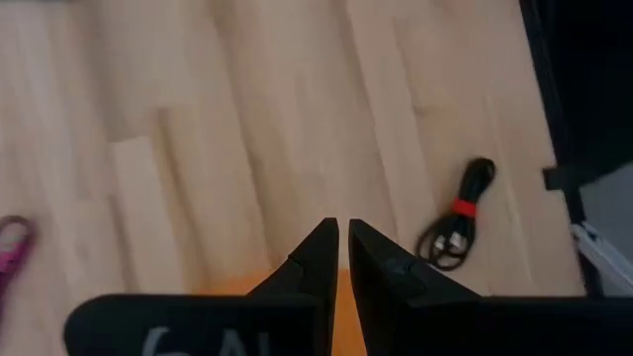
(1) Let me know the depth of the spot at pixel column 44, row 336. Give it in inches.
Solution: 12.4
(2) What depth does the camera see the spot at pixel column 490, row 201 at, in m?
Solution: 0.361
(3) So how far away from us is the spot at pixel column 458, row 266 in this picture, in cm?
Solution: 35.3
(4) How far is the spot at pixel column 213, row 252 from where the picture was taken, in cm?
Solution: 33.2
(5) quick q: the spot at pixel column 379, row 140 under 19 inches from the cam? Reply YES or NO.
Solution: YES
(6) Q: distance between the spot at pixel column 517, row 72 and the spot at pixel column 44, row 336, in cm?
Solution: 58.1
